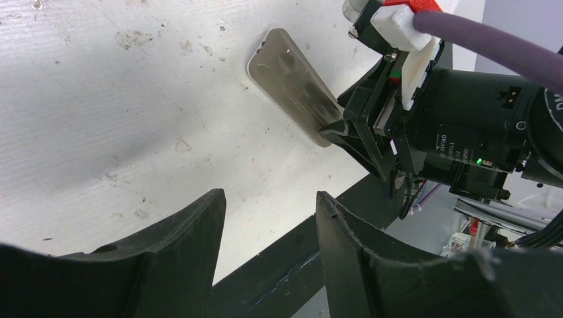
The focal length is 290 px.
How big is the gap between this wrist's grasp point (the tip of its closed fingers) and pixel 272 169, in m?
0.14

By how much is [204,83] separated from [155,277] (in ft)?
0.59

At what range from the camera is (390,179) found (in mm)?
468

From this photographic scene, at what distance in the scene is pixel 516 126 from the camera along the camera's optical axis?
149 mm

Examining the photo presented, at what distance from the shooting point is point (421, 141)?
0.605ft

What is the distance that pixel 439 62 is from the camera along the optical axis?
17.6 centimetres

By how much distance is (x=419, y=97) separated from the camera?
6.61 inches

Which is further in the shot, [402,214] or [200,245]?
[402,214]

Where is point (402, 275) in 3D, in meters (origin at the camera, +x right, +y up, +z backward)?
(0.019, -0.018, -0.044)

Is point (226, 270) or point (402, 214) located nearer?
point (226, 270)

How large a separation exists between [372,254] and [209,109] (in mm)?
191

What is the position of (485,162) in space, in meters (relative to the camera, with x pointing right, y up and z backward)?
(0.123, 0.000, -0.169)

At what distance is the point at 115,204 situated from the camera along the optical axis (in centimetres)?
20.1

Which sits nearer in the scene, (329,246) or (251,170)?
(329,246)

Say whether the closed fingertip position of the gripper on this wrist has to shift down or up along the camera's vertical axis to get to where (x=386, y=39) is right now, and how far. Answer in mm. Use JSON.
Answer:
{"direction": "up", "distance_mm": 70}

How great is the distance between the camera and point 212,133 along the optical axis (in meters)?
0.24

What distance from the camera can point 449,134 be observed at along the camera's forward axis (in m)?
0.17

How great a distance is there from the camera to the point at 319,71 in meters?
0.30

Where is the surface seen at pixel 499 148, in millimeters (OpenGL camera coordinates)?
(121, 8, -157)

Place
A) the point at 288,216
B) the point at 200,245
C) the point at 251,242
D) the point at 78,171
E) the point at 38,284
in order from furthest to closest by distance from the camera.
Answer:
the point at 288,216
the point at 251,242
the point at 78,171
the point at 200,245
the point at 38,284

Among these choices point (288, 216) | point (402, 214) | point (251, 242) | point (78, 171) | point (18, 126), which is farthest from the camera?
point (402, 214)

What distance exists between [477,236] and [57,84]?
4.924ft

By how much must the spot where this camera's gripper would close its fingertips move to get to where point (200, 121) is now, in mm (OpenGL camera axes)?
(-57, 49, -77)

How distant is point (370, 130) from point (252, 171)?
0.13m

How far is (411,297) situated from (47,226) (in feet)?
0.70

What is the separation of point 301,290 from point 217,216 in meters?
0.30

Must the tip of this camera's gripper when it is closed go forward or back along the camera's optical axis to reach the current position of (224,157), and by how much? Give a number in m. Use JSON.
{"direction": "forward", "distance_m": 0.101}
